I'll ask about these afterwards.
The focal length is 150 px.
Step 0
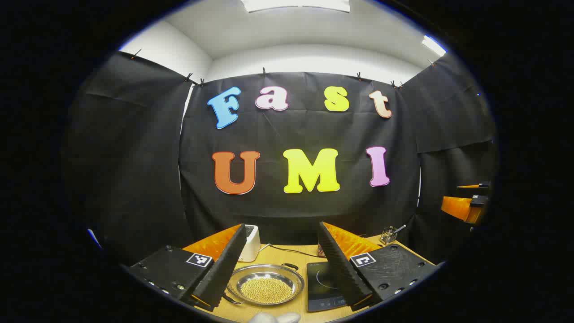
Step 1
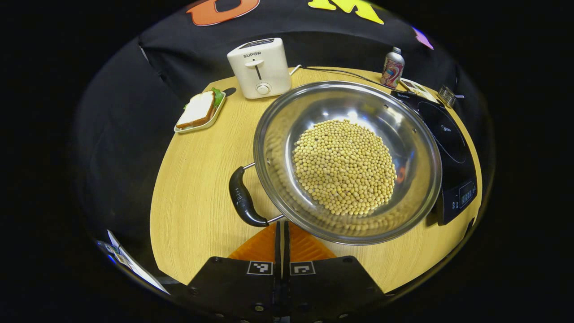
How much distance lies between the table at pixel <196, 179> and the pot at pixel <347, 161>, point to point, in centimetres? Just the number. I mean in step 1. 26.6
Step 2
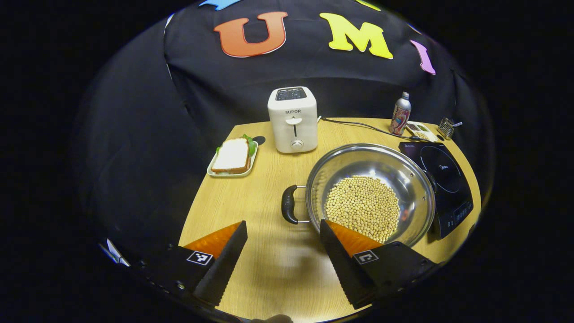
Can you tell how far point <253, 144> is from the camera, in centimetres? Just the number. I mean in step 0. 78.2
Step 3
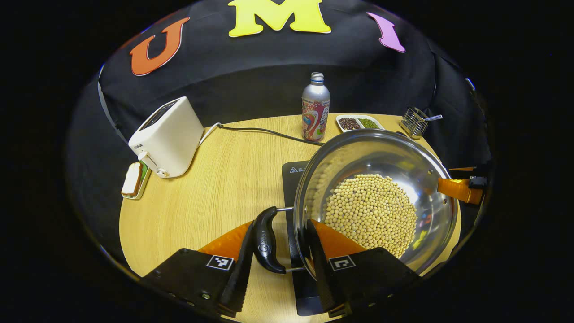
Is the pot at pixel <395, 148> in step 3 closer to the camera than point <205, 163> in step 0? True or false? true
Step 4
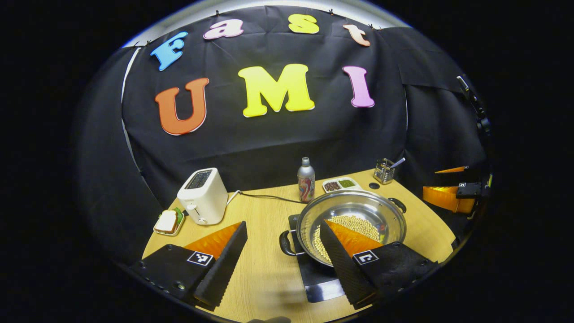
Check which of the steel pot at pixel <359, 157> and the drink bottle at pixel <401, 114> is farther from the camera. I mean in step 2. drink bottle
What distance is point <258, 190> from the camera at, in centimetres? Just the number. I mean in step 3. 27.3
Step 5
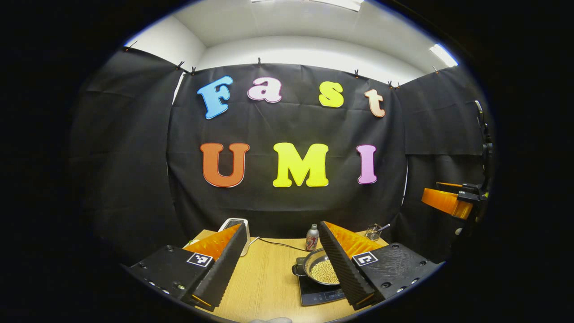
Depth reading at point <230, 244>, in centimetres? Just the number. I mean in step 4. 9.0
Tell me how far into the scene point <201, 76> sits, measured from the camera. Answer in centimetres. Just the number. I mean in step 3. 31.6
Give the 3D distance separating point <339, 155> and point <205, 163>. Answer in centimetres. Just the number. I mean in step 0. 78.7
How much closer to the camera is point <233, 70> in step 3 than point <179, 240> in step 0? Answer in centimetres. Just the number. 29.1
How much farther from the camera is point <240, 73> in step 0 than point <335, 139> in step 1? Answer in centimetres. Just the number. 64.8
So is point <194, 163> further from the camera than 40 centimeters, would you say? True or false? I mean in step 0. true
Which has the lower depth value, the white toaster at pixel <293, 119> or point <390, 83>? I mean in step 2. white toaster at pixel <293, 119>
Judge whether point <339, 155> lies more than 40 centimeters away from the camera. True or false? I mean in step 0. true
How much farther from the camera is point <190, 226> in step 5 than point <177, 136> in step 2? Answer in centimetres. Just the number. 24.2
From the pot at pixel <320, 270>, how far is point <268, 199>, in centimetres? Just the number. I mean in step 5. 50.9
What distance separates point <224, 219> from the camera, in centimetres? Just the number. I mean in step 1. 19.5
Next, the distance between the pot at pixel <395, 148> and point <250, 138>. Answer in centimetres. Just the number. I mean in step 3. 33.2
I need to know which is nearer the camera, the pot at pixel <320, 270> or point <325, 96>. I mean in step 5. pot at pixel <320, 270>
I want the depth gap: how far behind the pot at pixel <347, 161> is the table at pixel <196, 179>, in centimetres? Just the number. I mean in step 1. 3.4
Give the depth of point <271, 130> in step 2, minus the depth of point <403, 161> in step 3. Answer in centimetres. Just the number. 32.3
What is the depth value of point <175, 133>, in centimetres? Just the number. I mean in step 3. 26.0
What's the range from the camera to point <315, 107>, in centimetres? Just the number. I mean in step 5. 77.4
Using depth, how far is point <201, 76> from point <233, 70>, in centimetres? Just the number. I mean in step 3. 11.1
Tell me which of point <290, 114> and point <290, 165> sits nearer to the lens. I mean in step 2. point <290, 114>
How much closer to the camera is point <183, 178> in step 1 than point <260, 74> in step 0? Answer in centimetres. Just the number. 56.6
